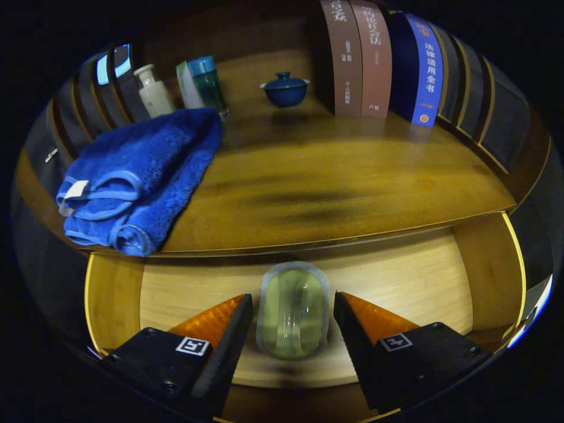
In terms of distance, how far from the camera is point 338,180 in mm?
139

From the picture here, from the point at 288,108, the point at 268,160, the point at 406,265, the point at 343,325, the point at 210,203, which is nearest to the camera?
the point at 343,325

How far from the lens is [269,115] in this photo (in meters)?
0.237

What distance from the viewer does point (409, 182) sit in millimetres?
128

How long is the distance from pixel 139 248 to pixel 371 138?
0.764 ft

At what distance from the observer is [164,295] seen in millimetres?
216

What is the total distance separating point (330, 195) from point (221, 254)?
0.285 feet

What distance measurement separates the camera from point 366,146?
0.539ft

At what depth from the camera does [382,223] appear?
10.9cm

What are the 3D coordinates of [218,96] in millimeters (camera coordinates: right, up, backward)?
(-98, 202, -230)

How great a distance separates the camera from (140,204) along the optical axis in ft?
0.371

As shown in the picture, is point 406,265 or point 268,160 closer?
point 268,160

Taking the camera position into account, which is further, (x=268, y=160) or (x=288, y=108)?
(x=288, y=108)

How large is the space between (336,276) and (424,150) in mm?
193

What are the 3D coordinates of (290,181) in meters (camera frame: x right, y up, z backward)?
(0.006, 0.026, -0.145)

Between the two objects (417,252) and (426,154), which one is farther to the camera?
(417,252)

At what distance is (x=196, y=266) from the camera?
0.788 feet

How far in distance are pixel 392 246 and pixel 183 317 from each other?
0.983 feet

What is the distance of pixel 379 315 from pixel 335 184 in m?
0.109

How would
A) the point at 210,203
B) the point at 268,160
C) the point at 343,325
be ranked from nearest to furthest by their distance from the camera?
the point at 343,325, the point at 210,203, the point at 268,160

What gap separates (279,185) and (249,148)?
0.073 metres

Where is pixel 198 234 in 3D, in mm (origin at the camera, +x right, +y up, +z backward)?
(-59, -18, -126)

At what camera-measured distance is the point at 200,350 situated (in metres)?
0.054
